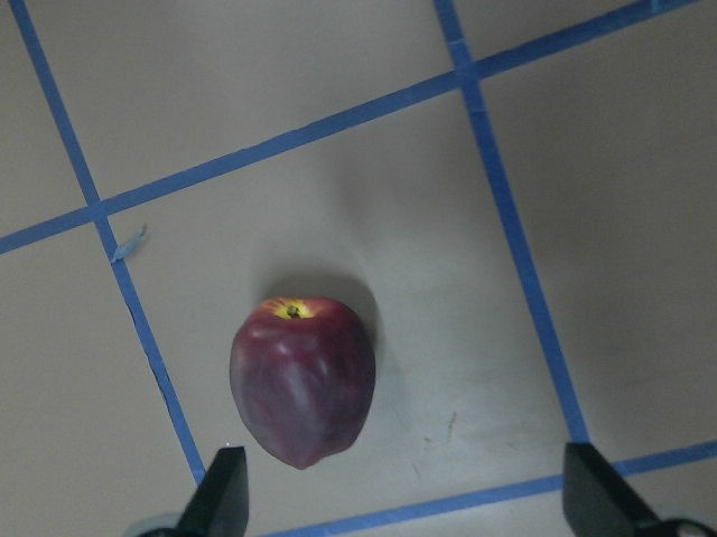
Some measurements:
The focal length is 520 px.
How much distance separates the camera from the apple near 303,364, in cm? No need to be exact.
25

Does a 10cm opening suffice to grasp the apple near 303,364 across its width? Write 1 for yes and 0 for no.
1

